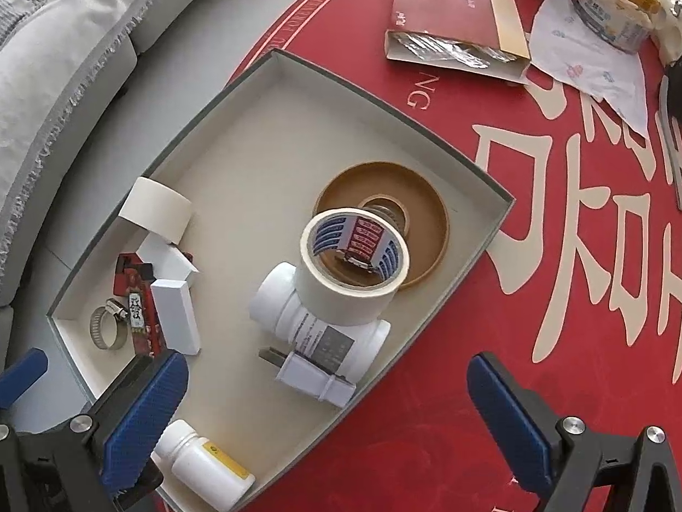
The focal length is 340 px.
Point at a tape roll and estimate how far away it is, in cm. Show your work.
Position in the image: (366, 240)
Edges: (345, 325), (359, 210)
Span in the image = √((359 − 345)² + (325 − 210)²) = 116 px
Physical span ≈ 5.8 cm
Depth = focal length × physical span / span in the image = 340 × 5.8 / 116 = 17.0 cm
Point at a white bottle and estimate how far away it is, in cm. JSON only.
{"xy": [192, 457], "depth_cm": 16.4}
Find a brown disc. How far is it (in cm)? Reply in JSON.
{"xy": [390, 185], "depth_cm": 20.7}
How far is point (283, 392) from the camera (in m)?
0.197
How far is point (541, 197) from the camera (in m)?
0.206
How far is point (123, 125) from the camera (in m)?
0.853
